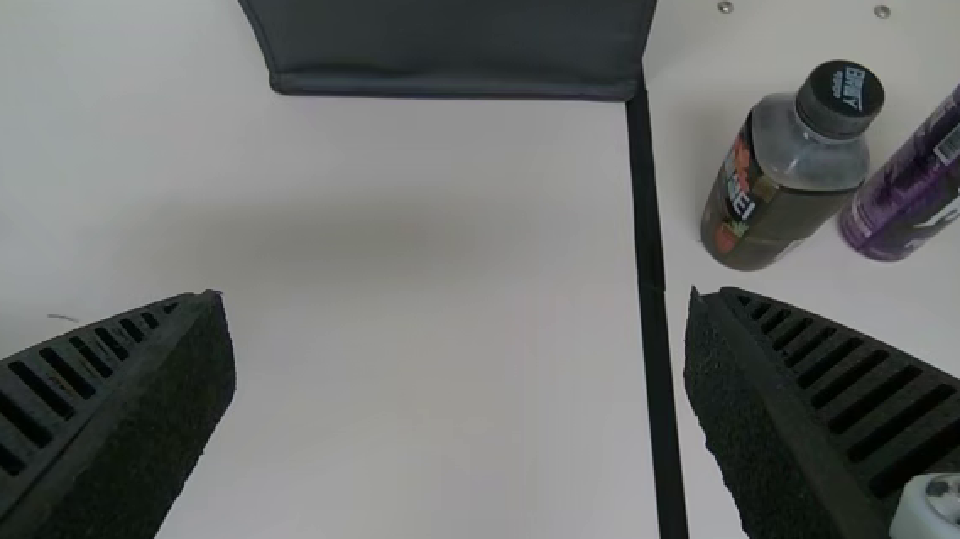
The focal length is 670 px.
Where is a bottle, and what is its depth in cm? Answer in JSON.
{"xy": [796, 164], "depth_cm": 37.1}
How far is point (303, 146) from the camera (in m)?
0.522
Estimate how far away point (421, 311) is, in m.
0.464
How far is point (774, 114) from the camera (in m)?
0.380
